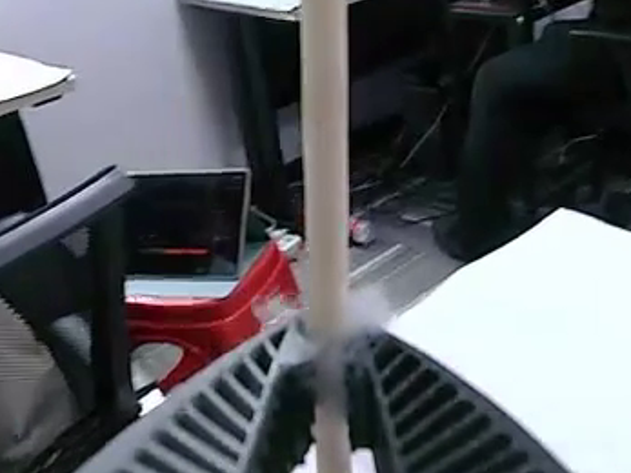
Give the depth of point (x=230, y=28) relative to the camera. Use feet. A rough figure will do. It's roughly 8 ft from the lens.
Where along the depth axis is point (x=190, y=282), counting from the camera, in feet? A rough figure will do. Somewhere near 5 ft.
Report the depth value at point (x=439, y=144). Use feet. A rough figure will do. 9 ft from the camera.
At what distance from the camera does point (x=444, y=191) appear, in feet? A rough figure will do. 8 ft.
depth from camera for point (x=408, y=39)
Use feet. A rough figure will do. 9 ft, roughly.
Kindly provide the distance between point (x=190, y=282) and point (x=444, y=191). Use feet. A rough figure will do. Looks like 4 ft.
